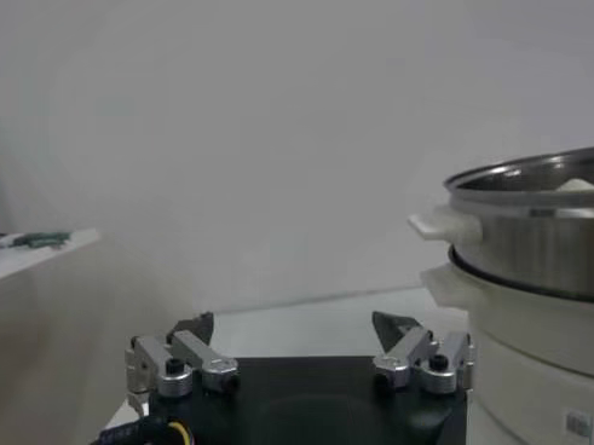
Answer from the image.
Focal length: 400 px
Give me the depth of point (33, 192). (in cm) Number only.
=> 72.4
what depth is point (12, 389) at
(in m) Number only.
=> 0.794
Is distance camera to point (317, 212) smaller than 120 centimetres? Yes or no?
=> yes
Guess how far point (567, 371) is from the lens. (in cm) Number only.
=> 28.7
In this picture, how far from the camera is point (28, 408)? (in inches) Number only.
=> 31.5
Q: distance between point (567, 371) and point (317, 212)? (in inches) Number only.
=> 18.7
